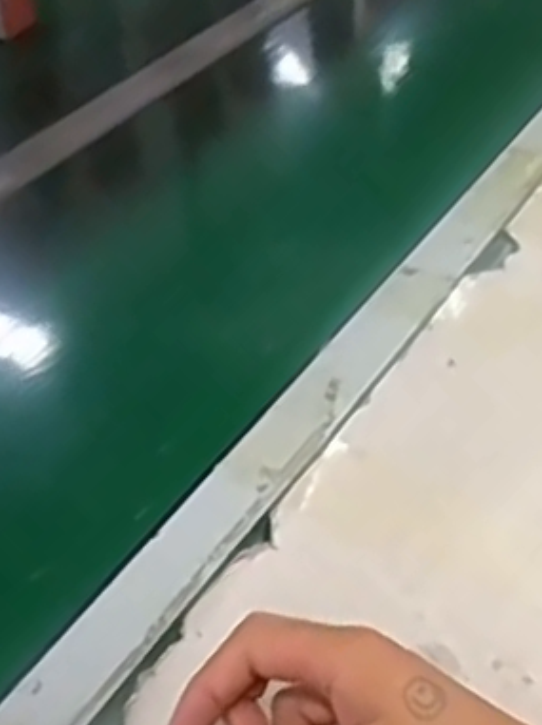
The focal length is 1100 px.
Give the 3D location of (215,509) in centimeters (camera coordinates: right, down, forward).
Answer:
(-2.7, 7.3, 54.7)

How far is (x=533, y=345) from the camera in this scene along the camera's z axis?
0.644 metres

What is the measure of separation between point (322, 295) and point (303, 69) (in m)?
0.309

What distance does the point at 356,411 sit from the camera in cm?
59.7

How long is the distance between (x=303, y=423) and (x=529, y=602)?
156mm

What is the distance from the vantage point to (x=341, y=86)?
153.8 centimetres

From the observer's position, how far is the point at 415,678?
0.383m

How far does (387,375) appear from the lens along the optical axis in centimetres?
61.8

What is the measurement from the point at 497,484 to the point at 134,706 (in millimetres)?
219

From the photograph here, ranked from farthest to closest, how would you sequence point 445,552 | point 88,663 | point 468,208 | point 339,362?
1. point 468,208
2. point 339,362
3. point 445,552
4. point 88,663

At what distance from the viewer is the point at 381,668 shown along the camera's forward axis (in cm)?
38.4

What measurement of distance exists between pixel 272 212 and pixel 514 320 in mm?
860

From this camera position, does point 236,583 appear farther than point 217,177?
No

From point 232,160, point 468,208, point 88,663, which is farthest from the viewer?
point 232,160

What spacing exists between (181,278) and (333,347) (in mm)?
841

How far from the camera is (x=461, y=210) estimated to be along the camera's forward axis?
2.475ft

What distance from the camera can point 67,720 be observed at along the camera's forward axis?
0.454 metres

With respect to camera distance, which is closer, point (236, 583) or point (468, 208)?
point (236, 583)

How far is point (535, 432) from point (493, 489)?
0.166ft

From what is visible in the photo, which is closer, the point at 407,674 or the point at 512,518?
the point at 407,674

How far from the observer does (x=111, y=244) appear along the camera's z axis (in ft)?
4.536

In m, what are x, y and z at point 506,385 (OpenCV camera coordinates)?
(0.134, 0.013, 0.618)

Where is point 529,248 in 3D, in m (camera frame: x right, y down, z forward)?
(0.169, -0.074, 0.714)
